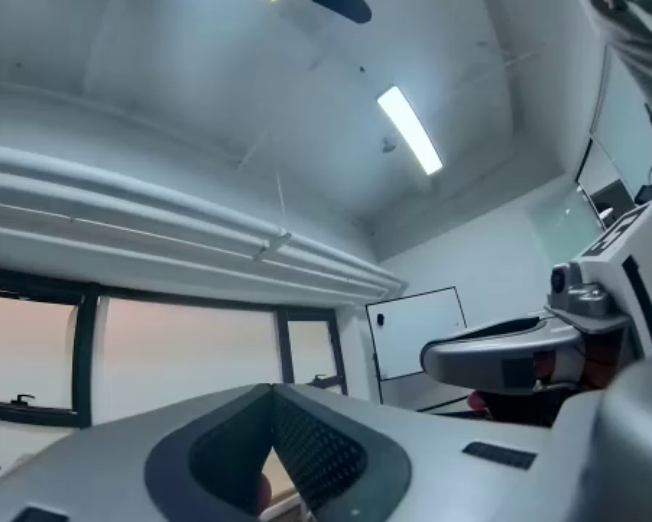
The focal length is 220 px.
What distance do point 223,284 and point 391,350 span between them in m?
1.93

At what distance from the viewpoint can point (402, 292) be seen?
3324mm

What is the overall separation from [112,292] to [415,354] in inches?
114.91

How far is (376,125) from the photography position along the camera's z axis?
2164 millimetres

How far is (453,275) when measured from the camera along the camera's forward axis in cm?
301.5

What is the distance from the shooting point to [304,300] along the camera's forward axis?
2.21 m

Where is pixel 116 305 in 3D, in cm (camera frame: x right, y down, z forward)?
(-142.0, 29.6, 103.7)

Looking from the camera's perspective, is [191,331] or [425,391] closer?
[191,331]

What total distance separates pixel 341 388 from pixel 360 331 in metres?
0.73

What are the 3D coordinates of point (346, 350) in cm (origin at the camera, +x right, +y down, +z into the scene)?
(27.5, 108.9, 257.1)

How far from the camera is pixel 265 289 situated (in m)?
1.76

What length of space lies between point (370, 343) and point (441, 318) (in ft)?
2.96

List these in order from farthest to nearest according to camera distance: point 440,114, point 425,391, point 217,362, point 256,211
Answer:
point 425,391 → point 440,114 → point 256,211 → point 217,362

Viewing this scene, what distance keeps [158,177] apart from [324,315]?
2.25 meters

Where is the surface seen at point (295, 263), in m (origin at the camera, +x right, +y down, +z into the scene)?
(-0.252, 0.023, 1.815)

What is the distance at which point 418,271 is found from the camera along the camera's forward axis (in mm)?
3294

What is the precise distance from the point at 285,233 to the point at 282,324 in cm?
110.5

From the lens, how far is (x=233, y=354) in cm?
162.0

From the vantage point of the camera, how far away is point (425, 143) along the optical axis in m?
1.87

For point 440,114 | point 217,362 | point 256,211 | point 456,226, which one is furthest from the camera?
point 456,226

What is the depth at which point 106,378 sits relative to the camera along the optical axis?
819mm

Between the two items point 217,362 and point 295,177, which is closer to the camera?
point 217,362

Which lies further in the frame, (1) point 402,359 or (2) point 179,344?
(1) point 402,359
